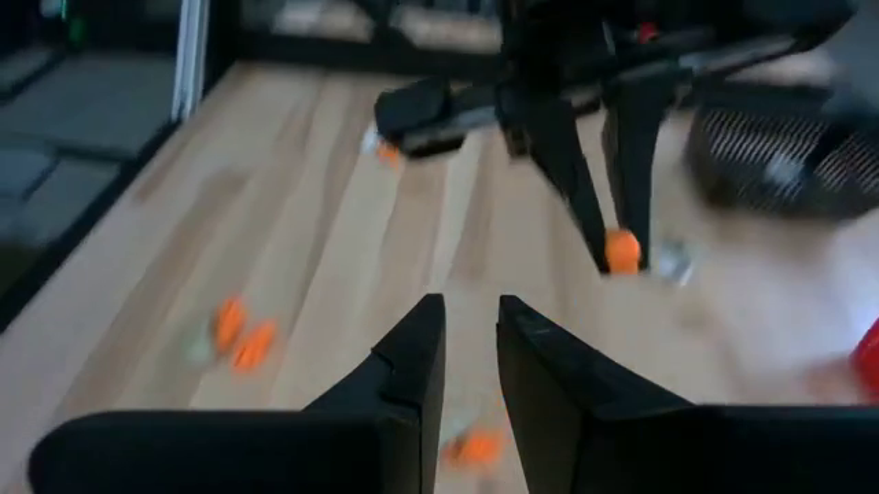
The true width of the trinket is 14mm.
